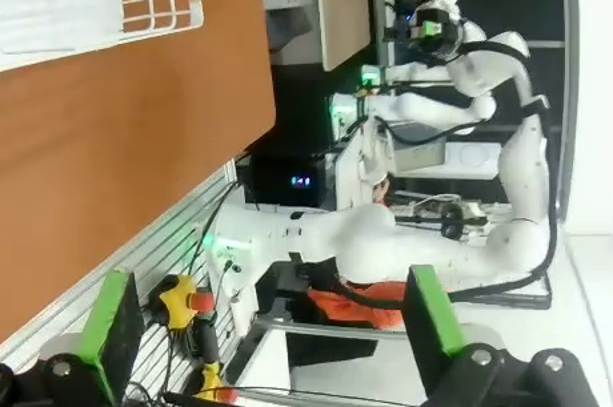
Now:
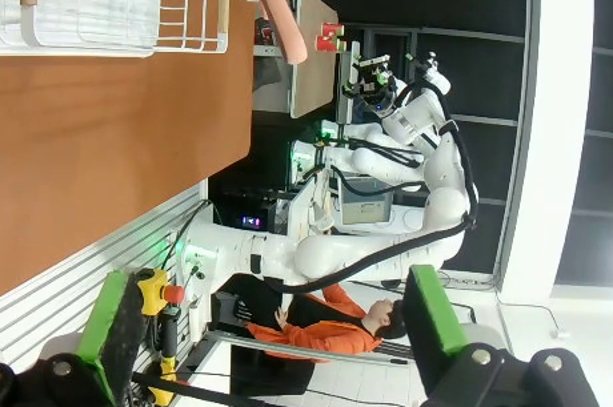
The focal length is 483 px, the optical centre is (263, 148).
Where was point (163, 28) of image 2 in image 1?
[127, 7]
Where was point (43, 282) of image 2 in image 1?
[37, 325]
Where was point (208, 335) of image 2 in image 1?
[258, 324]
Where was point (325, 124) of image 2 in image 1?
[366, 69]
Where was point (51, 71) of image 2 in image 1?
out of view
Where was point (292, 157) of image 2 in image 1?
[332, 113]
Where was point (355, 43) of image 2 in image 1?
out of view
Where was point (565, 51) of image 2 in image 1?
out of view
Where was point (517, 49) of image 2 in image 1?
out of view
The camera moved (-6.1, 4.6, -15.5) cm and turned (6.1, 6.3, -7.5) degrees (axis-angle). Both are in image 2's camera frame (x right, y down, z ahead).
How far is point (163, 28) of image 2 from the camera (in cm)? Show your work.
Match in image 1: (127, 7)
Lens distortion: too large to triangulate
Depth ≈ 80.0 cm
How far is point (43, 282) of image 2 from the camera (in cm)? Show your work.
Match in image 1: (37, 325)
Lens distortion: too large to triangulate
Depth ≈ 66.1 cm
